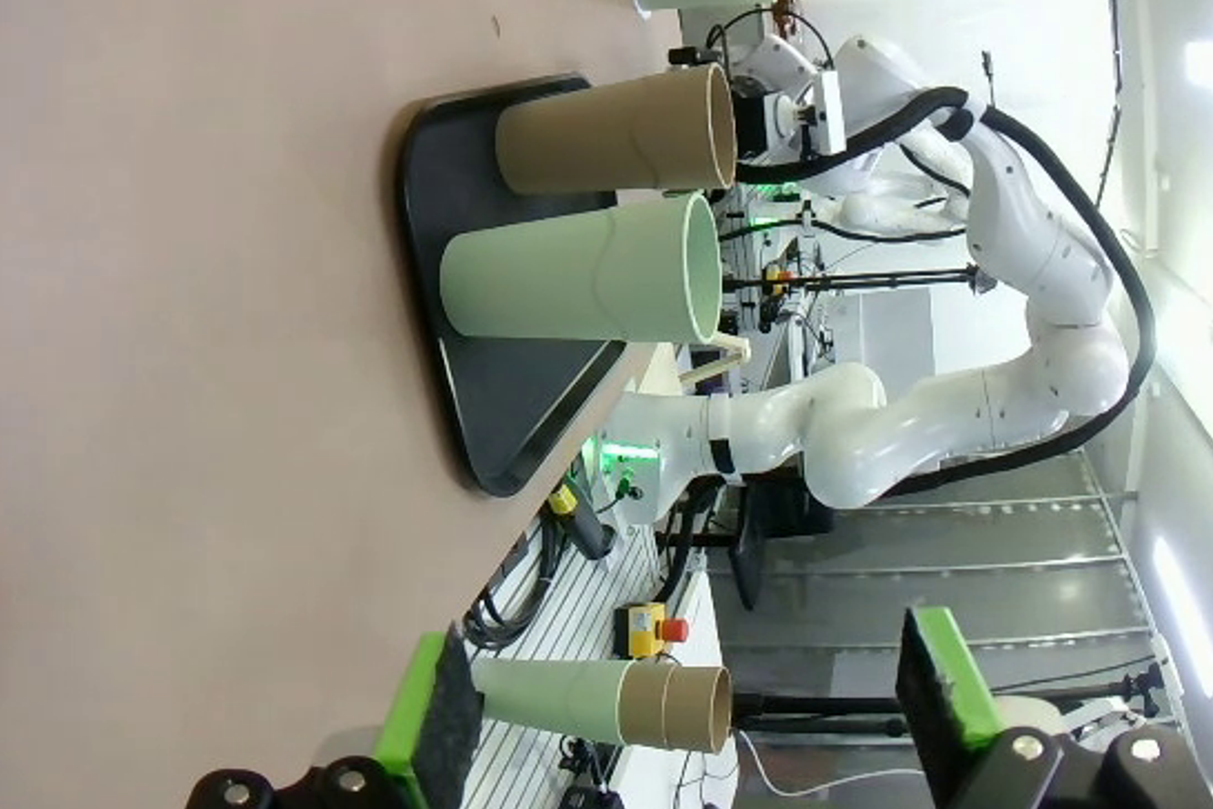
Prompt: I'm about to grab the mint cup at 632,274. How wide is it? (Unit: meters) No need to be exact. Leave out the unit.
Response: 0.07

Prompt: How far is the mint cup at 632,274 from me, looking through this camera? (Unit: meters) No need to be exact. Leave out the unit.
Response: 0.42

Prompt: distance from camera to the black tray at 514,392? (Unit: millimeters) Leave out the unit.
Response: 598

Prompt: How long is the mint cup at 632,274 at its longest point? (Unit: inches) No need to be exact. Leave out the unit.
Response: 7

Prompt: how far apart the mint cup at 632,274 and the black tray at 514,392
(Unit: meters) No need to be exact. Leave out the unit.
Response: 0.22

